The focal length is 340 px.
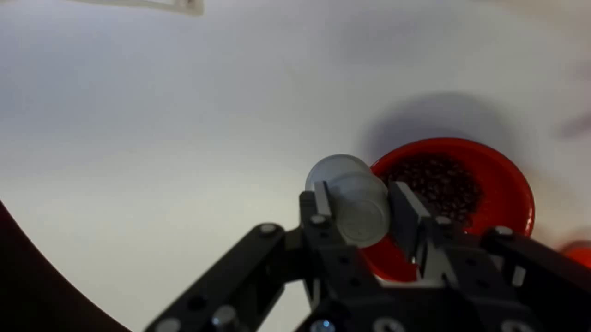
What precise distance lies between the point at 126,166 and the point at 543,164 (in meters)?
0.468

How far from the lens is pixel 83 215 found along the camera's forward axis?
17.99 inches

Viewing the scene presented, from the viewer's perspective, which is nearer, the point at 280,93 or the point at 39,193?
the point at 280,93

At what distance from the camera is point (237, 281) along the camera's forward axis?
0.094 meters

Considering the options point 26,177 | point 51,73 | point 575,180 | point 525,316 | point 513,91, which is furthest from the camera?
point 26,177

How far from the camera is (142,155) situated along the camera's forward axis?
40.7 centimetres

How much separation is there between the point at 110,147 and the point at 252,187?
0.590ft

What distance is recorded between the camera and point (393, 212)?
0.161m

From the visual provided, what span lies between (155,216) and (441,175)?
34.7 cm

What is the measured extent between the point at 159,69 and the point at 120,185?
0.534 feet

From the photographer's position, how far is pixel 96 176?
0.430 m

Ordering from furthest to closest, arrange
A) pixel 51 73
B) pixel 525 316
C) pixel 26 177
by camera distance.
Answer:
1. pixel 26 177
2. pixel 51 73
3. pixel 525 316

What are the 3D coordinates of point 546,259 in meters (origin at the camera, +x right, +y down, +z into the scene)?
(0.078, 0.029, 0.105)

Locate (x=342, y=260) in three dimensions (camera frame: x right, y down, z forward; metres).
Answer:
(0.014, 0.027, 0.097)

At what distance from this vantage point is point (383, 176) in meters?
0.359

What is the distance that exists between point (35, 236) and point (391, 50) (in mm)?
536

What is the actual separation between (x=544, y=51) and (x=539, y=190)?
14.2 cm

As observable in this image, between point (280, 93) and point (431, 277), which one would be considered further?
point (280, 93)

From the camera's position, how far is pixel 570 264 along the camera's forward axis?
0.103 m

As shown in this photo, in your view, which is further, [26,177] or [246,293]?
[26,177]

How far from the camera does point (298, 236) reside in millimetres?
127

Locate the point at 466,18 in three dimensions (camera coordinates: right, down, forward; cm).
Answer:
(15.5, -13.5, 30.8)

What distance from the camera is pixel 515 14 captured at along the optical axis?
0.302 metres
